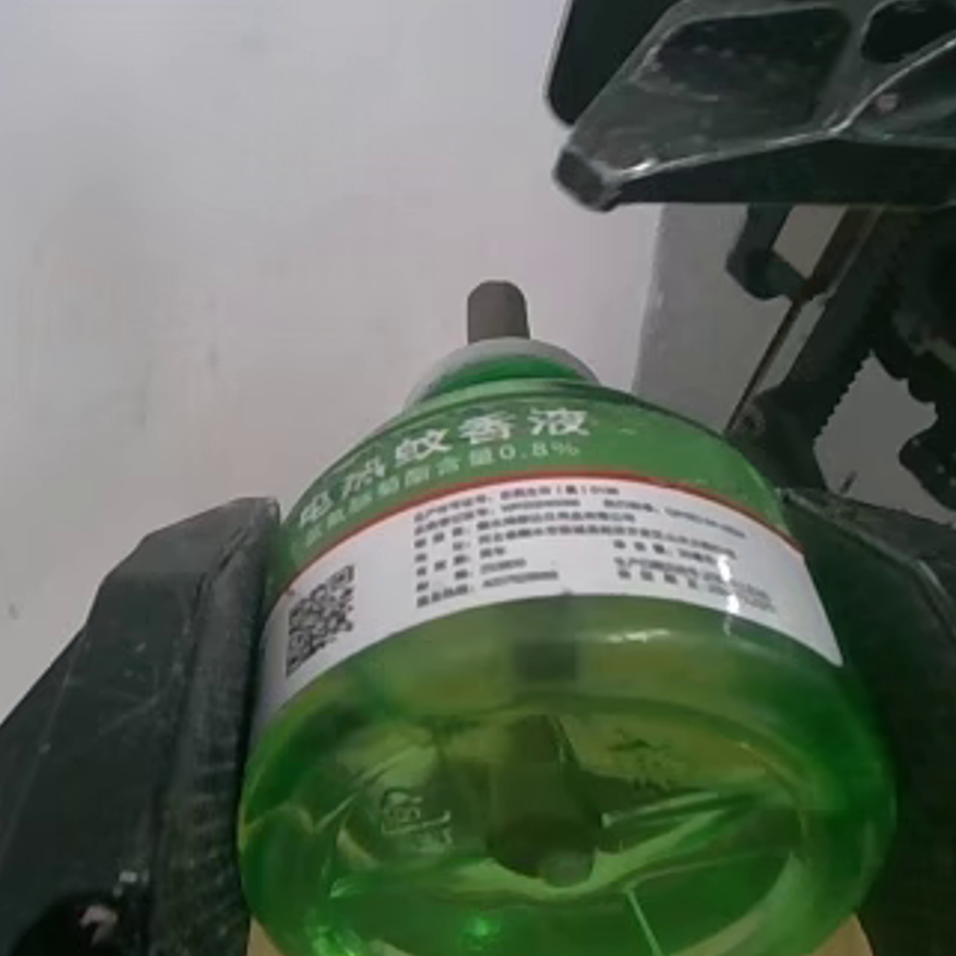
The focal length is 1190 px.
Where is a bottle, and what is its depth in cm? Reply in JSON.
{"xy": [567, 701], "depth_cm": 6.7}
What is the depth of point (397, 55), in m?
0.39
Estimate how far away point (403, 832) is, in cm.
7.4
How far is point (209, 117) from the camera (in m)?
0.30
